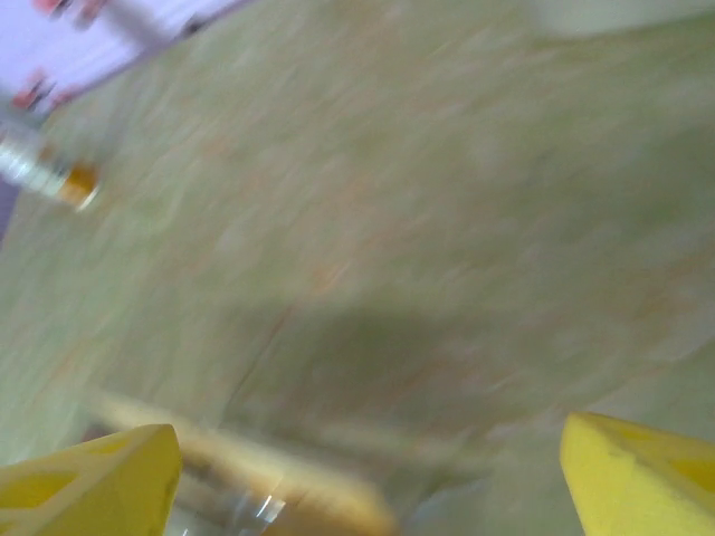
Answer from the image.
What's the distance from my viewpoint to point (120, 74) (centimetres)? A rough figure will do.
62 cm.
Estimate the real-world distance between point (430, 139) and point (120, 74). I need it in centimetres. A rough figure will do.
Close to 54 cm.
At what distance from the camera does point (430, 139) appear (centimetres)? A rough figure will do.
32 cm or so.
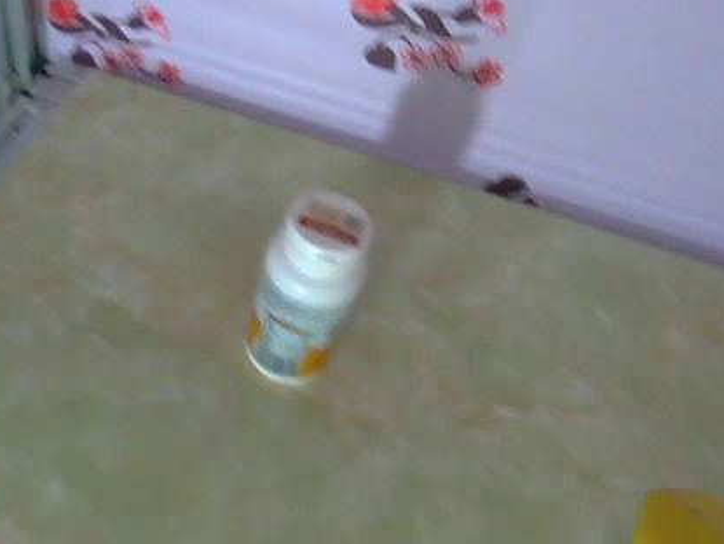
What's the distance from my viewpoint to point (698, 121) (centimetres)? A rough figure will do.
49 cm.
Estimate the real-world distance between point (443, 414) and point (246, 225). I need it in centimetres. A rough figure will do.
Close to 17 cm.
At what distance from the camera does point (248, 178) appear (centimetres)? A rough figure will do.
48 cm or so.
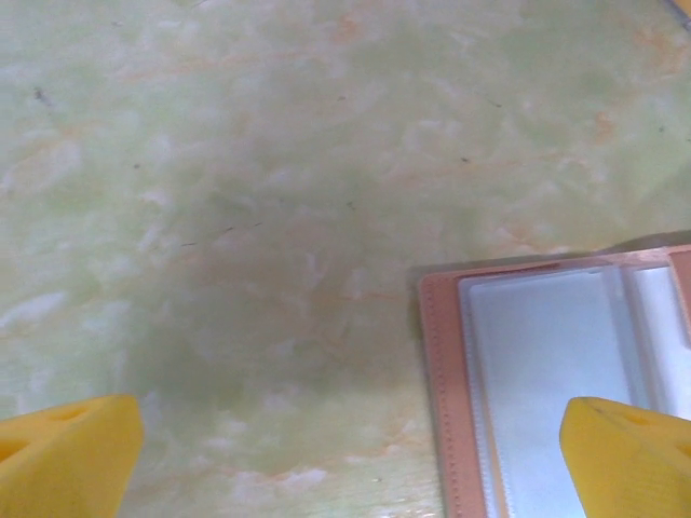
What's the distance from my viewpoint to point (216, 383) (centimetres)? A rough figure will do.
16 cm.
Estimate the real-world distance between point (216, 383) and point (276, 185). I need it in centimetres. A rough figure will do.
Close to 8 cm.
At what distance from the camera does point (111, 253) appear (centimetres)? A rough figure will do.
17 cm or so.
